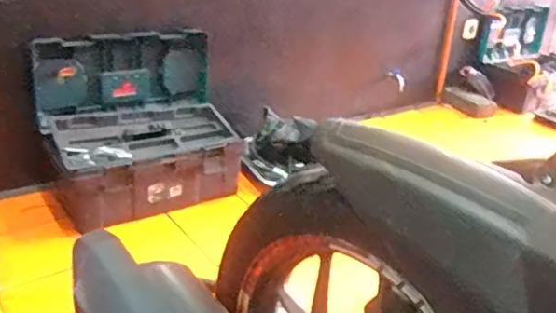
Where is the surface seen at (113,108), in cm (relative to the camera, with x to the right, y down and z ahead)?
(-41.4, -12.1, 140.8)

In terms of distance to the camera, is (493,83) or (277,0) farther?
(493,83)

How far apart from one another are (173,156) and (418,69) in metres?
1.319

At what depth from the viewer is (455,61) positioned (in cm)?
240.3

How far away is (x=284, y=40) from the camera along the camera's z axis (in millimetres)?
1907

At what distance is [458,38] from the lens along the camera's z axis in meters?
2.334

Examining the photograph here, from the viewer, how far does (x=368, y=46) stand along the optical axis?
2136 mm

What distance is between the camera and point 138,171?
4.192ft

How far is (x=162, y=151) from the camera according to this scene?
1364mm

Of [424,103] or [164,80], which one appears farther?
[424,103]

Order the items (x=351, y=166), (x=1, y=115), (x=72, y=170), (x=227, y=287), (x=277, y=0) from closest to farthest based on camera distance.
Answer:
(x=351, y=166)
(x=227, y=287)
(x=72, y=170)
(x=1, y=115)
(x=277, y=0)

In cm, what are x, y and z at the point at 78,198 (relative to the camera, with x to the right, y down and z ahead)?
(-44.7, 9.5, 125.9)

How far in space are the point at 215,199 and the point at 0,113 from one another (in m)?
0.572

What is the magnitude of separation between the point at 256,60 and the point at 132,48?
0.570 m

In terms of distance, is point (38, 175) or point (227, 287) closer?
point (227, 287)

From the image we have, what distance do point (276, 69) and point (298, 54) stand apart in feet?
0.319

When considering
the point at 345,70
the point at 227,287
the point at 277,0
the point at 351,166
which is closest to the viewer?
the point at 351,166

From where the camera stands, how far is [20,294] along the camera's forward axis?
1.067 m

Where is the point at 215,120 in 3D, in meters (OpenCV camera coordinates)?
(-0.167, -0.097, 1.500)

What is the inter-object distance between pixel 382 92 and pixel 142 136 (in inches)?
47.93

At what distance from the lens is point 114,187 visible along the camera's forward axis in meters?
1.270

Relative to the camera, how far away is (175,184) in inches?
53.22

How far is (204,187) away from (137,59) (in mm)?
375
